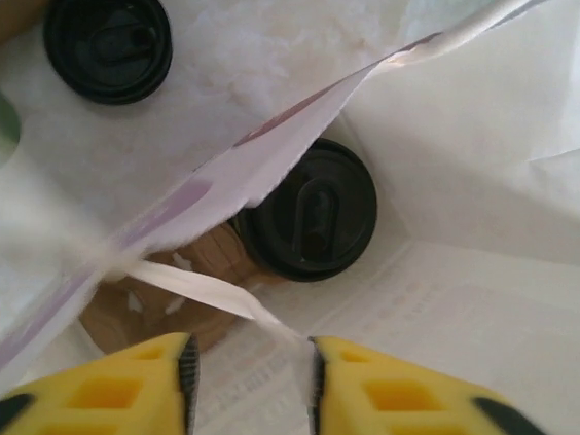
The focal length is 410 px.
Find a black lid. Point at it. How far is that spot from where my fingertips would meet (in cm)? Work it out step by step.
Where the fingertips would meet: pixel (252, 354), depth ≈ 9.4 cm
Black lid: pixel (106, 28), depth ≈ 30.2 cm
Forward = object depth - fingertip depth = 30.2 - 9.4 = 20.8 cm
Right of the fingertips ≈ -10.8 cm
Down from the fingertips ≈ -16.9 cm
Distance = √(forward² + right² + down²) = √(20.8² + (-10.8)² + (-16.9)²) = 28.9 cm
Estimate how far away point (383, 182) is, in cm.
25.7
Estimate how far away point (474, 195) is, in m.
0.194
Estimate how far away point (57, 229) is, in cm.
31.5
